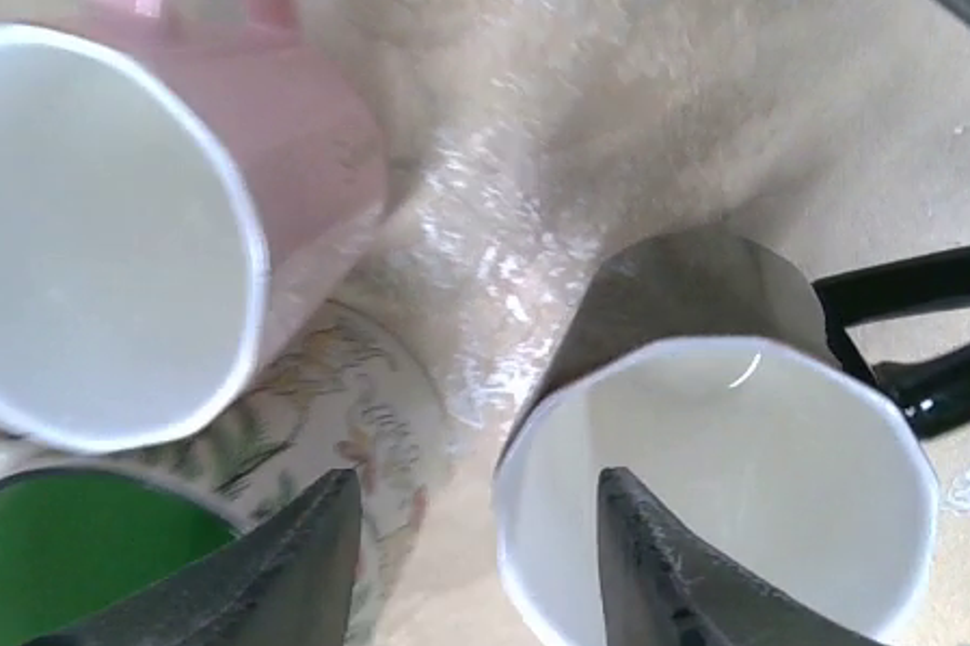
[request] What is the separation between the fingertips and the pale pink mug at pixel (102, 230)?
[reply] Distance from the fingertips to the pale pink mug at pixel (102, 230): 11.0 centimetres.
